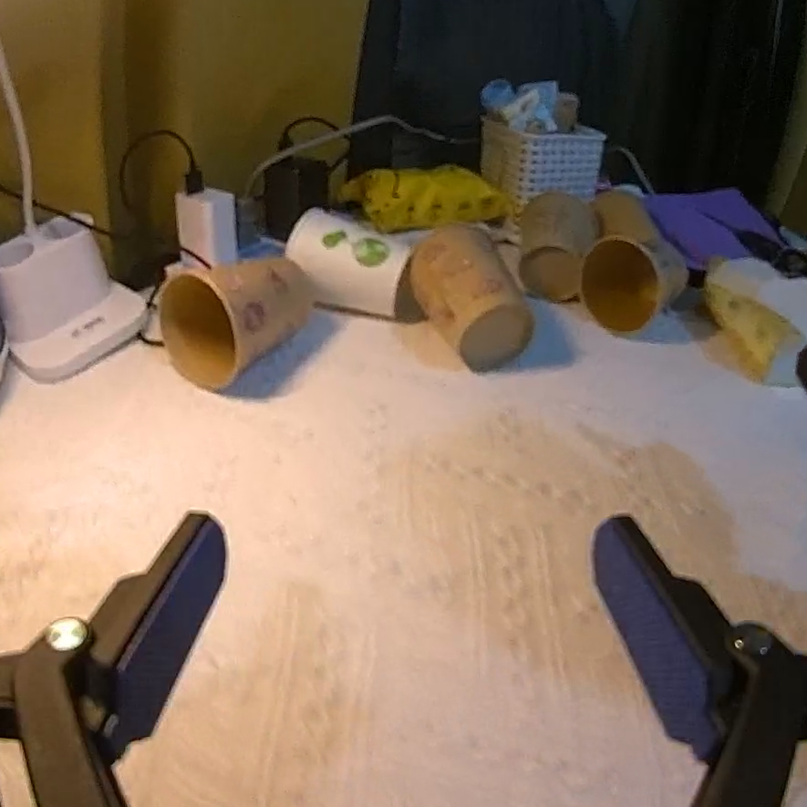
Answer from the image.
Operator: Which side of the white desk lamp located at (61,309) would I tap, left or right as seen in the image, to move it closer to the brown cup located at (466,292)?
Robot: left
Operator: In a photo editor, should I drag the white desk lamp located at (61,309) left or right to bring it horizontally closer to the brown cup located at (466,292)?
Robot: right
